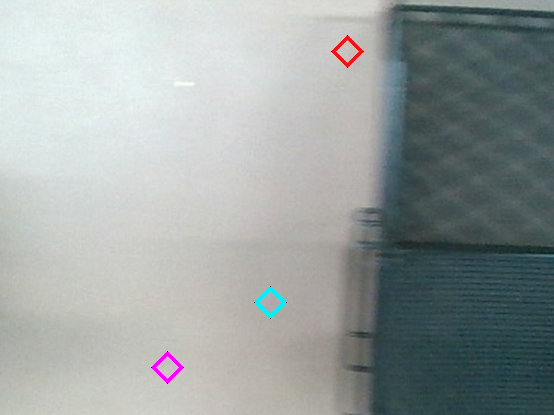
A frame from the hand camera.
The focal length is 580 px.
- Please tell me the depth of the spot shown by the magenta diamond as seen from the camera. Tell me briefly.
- 42.6 cm from the camera.
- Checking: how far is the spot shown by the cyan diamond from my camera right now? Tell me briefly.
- That's 41.2 cm.
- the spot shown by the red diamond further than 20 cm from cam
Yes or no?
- yes
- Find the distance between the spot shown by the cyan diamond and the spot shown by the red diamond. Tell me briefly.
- Around 18.0 cm.
